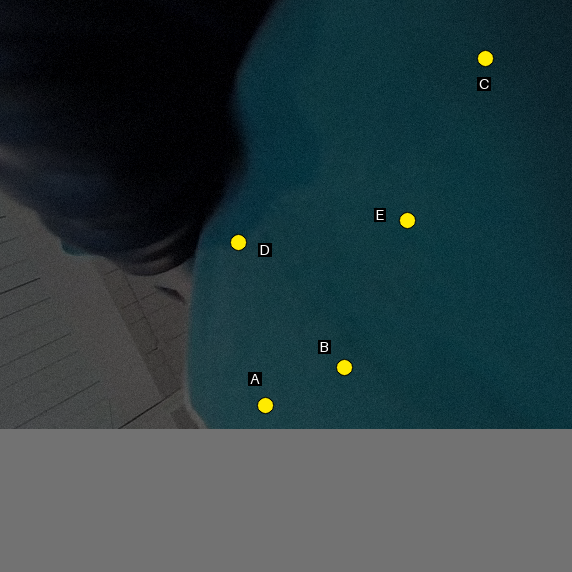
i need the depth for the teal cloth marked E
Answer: ~54 mm
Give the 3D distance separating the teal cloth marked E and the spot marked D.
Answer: ~36 mm
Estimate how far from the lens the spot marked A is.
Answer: ~70 mm
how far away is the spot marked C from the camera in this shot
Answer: ~54 mm
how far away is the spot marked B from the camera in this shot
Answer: ~64 mm
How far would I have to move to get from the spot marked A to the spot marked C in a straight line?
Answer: ~86 mm
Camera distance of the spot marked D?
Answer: ~67 mm
